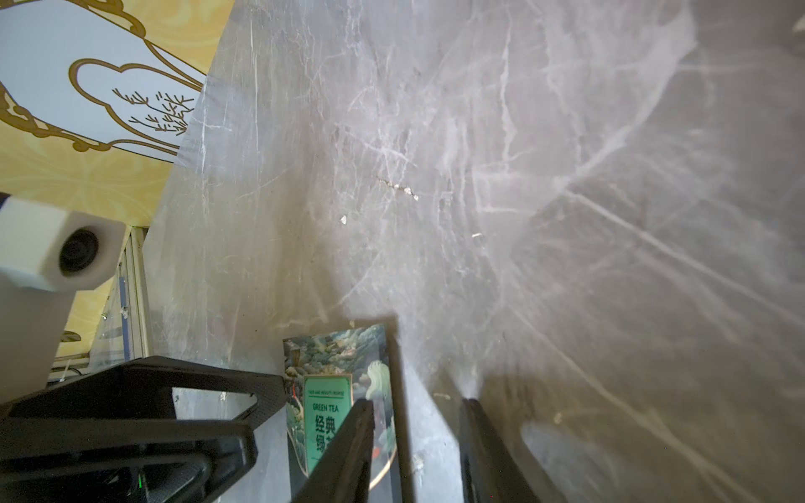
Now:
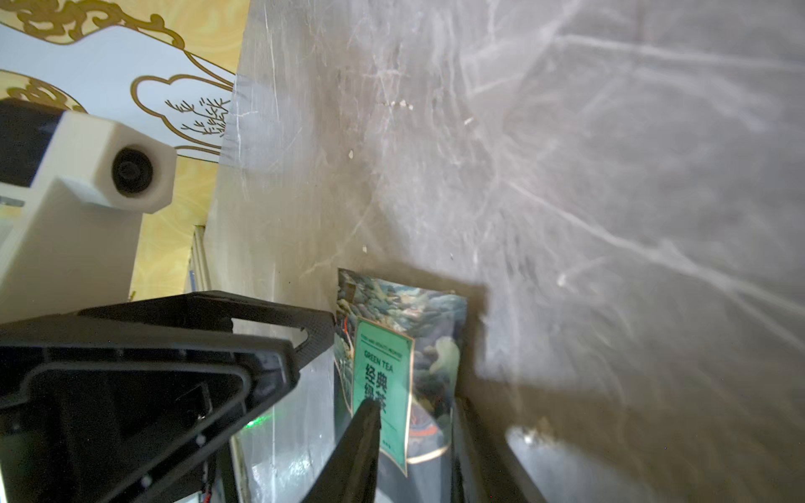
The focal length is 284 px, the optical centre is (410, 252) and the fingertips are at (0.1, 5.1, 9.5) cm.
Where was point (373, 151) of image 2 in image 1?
[370, 225]
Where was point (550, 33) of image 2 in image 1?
[562, 185]
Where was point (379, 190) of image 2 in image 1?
[374, 268]
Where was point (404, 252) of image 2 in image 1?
[397, 340]
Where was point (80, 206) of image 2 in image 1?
[14, 288]
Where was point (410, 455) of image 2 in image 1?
out of view
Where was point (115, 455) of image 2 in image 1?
out of view
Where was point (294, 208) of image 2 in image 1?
[268, 251]
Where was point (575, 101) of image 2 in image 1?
[581, 257]
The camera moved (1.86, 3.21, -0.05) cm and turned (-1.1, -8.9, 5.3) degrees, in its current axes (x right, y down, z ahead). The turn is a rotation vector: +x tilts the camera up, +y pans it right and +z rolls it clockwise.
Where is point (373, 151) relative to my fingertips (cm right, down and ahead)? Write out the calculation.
Match in image 1: (370, 225)
Lens distortion: small
Without the rotation = (370, 225) rotated by (1.1, 8.9, -5.3) degrees = (412, 222)
Disparity in y = 222 - 151 = 71 px
Pixels from centre = 222 - 252 = -30 px
Depth = (focal length · move down - pixels from centre · move ahead) / disparity = (284 · 3.21 - (-30) · (-0.05)) / 71 = (911.64 - 1.5) / 71 = 910.14 / 71 = 12.8 cm
Right of the camera ≈ -1.7 cm
Down from the camera ≈ -4.3 cm
From the fingertips = (right, down, depth) - fingertips = (-1.7, -4.3, 12.8) - (0.1, 5.1, 9.5) = (-1.8, -9.4, 3.3) cm
Would the fingertips close on that exact spot? no
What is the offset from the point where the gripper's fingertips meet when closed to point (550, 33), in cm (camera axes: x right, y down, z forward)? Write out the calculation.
Match in image 1: (562, 185)
Lens distortion: small
Without the rotation = (562, 185) rotated by (1.1, 8.9, -5.3) degrees = (617, 155)
Disparity in y = 155 - 33 = 122 px
Pixels from centre = 155 - 252 = -97 px
Depth = (focal length · move down - pixels from centre · move ahead) / disparity = (284 · 3.21 - (-97) · (-0.05)) / 122 = (911.64 - 4.85) / 122 = 906.79 / 122 = 7.4 cm
Right of the camera ≈ 3.6 cm
Down from the camera ≈ -5.4 cm
From the fingertips = (right, down, depth) - fingertips = (3.6, -5.4, 7.4) - (0.1, 5.1, 9.5) = (3.5, -10.5, -2.1) cm
Would the fingertips close on that exact spot? no
